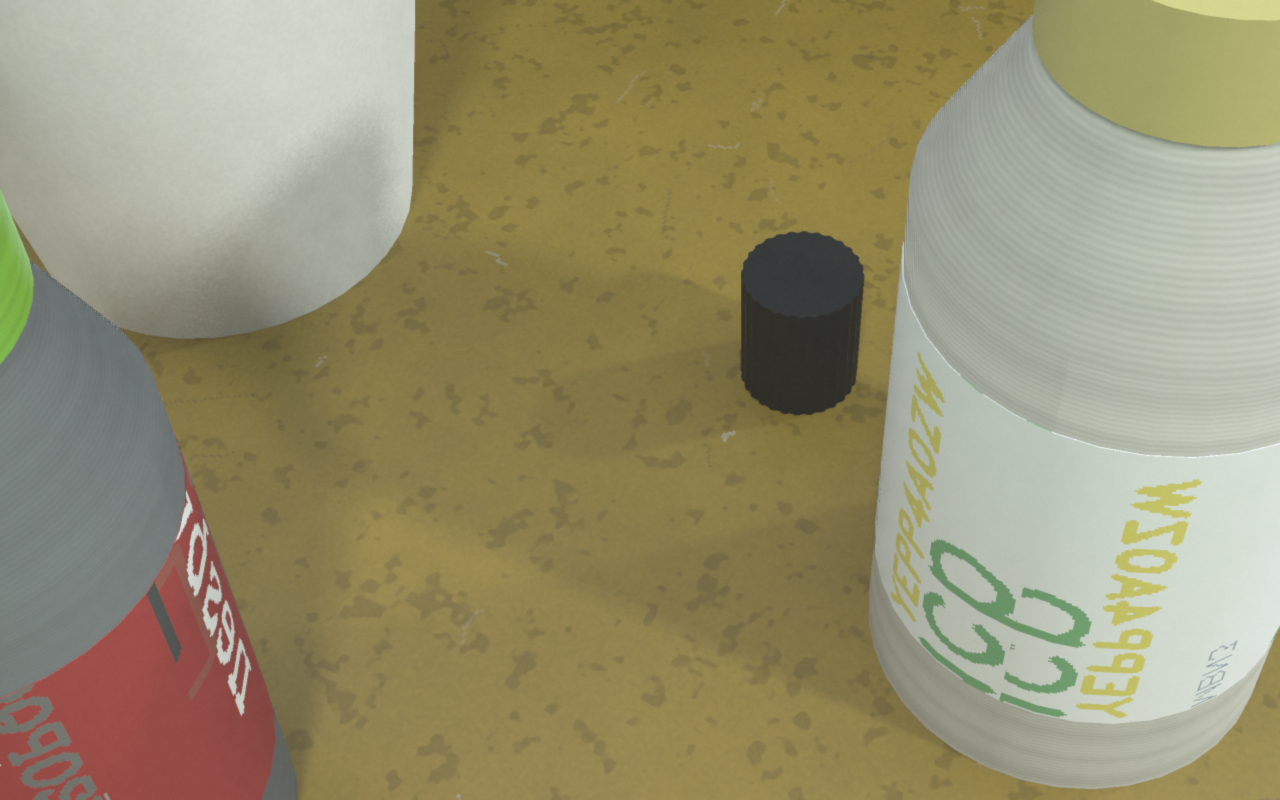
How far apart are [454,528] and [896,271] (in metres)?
0.079

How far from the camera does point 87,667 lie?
16.1 cm

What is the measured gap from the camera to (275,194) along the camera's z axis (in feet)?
0.810

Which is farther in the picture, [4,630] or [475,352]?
[475,352]

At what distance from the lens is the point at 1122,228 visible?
0.513 feet

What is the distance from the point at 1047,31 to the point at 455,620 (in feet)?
0.374

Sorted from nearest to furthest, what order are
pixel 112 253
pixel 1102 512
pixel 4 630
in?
pixel 4 630 < pixel 1102 512 < pixel 112 253

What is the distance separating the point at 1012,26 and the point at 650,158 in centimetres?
7.0

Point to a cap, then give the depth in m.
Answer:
[800, 322], 0.239 m

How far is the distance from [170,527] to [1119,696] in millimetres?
103

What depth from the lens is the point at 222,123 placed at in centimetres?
23.2

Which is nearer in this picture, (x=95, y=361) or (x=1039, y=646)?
(x=95, y=361)

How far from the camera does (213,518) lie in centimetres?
24.5

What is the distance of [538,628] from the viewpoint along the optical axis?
9.11 inches

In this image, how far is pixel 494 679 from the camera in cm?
22.7

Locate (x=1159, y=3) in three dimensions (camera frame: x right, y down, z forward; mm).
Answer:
(41, -31, 143)

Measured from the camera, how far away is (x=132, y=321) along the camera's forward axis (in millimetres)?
267

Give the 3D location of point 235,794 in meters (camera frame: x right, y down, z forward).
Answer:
(-0.043, 0.042, 0.193)
